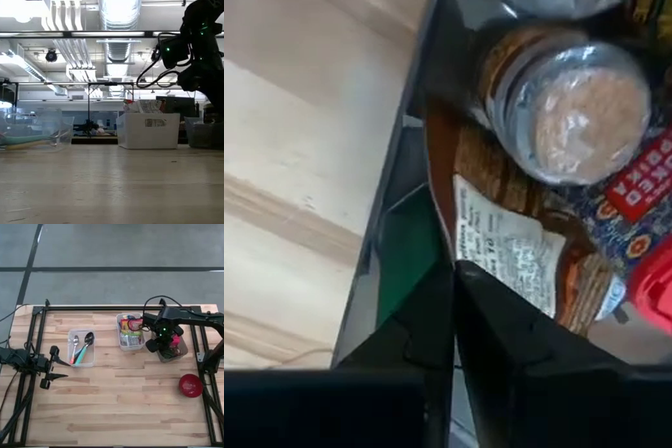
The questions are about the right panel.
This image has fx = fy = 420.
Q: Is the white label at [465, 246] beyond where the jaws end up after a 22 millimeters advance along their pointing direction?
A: No
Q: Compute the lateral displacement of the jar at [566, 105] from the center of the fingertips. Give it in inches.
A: Right by 1.0 inches
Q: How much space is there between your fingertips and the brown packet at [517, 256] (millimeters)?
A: 23 millimeters
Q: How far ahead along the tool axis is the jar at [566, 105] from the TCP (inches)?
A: 0.3 inches
